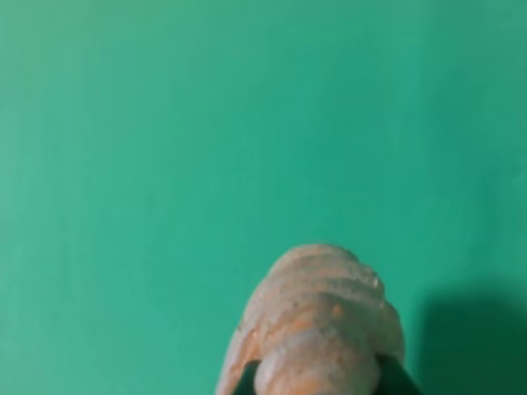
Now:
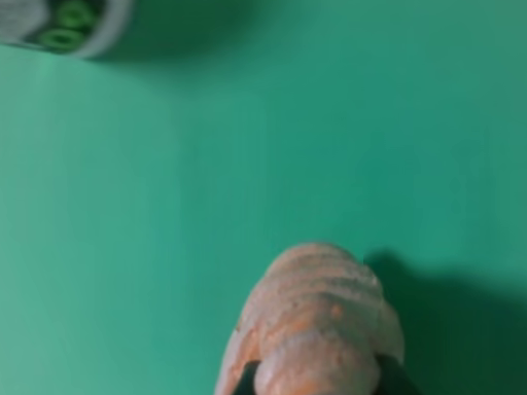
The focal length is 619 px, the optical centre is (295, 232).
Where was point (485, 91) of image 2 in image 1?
out of view
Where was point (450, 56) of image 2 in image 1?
out of view
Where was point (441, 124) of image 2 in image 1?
out of view
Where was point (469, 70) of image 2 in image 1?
out of view
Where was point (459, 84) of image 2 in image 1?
out of view
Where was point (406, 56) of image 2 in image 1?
out of view
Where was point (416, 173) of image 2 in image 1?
out of view
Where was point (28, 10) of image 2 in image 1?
out of view
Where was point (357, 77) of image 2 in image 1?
out of view
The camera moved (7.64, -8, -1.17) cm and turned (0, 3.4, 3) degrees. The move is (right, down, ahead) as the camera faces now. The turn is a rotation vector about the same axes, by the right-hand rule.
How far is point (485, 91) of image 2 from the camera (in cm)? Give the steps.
In image 1: out of view, so can't triangulate
Depth by eye ≈ 19.3 cm
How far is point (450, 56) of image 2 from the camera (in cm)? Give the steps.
In image 1: out of view, so can't triangulate
Depth by eye ≈ 19.9 cm
